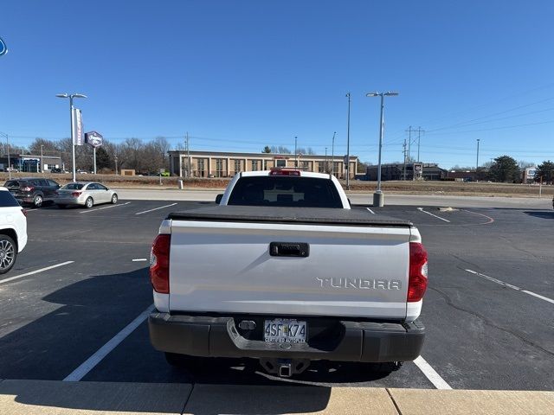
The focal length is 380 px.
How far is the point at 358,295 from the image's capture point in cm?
273

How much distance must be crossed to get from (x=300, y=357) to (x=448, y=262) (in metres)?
7.67

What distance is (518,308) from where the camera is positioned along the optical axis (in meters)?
5.73

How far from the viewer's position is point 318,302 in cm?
275

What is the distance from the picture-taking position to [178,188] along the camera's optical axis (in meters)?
46.5

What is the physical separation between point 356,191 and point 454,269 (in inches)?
1695

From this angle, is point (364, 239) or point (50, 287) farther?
point (50, 287)

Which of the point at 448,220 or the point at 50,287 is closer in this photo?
the point at 50,287

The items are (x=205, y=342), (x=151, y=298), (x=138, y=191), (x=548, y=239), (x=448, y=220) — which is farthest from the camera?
(x=138, y=191)

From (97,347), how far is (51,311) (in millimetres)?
1572

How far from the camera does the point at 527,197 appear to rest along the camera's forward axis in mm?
41875

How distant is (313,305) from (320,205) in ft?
9.10

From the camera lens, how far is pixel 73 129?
32156 mm

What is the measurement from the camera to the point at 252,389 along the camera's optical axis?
3207 mm

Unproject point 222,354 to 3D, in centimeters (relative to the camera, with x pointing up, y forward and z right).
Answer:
(-105, 270, -39)

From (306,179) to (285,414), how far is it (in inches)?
135

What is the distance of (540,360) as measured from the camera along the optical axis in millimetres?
4004

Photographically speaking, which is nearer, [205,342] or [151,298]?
[205,342]

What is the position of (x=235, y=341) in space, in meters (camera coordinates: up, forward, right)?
(-0.97, 2.71, -0.30)

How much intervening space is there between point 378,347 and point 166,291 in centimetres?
158

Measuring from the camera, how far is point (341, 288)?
8.93ft

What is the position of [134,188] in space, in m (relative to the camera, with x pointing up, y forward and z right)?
(2.20, 44.47, -16.84)

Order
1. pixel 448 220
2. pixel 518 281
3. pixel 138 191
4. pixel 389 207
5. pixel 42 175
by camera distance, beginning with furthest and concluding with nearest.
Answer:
pixel 42 175 → pixel 138 191 → pixel 389 207 → pixel 448 220 → pixel 518 281
